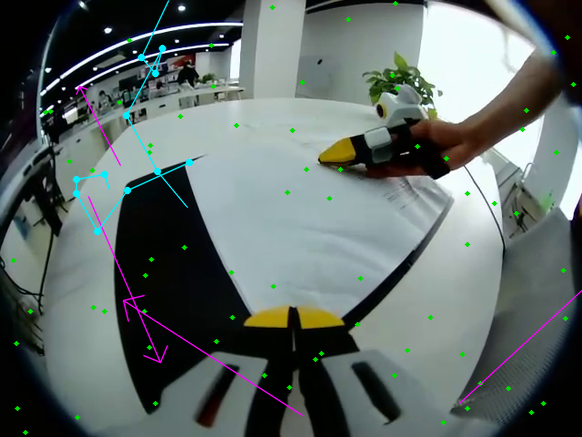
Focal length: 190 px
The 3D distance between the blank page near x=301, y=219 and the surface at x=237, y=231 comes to 6.3 centimeters.
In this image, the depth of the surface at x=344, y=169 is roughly 27.3 centimeters.
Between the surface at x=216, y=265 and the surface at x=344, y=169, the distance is 22.2 centimeters.
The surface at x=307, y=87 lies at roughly 293.2 centimeters from the camera.
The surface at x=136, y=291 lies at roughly 11.0 centimeters from the camera.
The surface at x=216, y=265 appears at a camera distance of 14.3 centimeters.
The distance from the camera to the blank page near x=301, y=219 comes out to 18.8 centimeters.
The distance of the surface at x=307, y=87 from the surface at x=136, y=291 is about 377.3 centimeters.
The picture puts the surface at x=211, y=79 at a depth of 398.0 centimeters.
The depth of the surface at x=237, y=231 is 17.0 centimeters.
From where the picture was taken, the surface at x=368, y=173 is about 25.7 centimeters away.
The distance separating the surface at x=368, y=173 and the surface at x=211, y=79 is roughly 590.4 centimeters.
